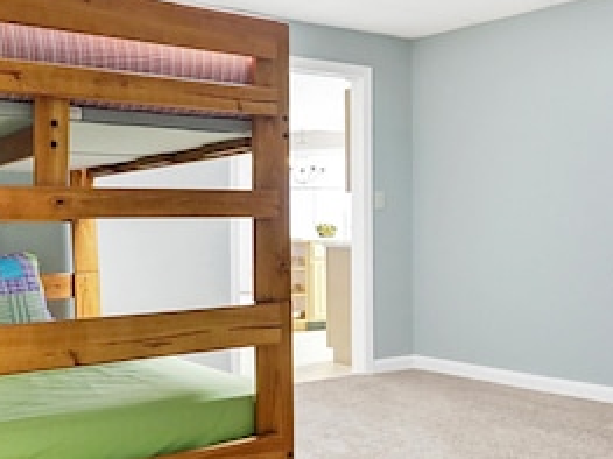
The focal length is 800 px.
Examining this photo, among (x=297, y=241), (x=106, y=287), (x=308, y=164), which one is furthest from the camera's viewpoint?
(x=308, y=164)

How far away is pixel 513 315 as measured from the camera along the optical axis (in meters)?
4.78

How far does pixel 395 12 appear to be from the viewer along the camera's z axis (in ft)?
15.7

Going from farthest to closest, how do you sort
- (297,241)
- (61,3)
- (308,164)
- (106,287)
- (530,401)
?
1. (308,164)
2. (297,241)
3. (106,287)
4. (530,401)
5. (61,3)

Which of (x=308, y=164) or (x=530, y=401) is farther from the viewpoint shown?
(x=308, y=164)

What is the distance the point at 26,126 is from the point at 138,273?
259cm

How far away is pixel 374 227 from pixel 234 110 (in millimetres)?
3186

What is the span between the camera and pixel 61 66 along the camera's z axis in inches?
77.1

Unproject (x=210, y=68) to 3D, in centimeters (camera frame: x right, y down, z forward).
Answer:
(-25, -44, 221)

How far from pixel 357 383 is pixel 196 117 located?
2.94 m

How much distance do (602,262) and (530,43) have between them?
1400mm

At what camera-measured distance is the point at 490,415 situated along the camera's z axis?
13.0 feet

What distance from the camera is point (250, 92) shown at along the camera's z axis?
221 centimetres

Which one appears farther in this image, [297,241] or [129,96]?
[297,241]

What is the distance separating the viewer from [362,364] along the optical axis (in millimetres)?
5229

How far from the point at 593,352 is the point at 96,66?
3.27 metres

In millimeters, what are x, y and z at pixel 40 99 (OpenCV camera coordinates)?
(-608, -306, 1971)

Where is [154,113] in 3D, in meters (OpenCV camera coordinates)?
(-0.39, -0.31, 2.21)

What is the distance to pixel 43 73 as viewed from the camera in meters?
1.93

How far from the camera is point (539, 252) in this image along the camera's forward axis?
463 cm

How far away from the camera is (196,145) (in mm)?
2755

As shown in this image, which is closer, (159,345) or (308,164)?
(159,345)

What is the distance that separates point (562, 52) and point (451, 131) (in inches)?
38.4
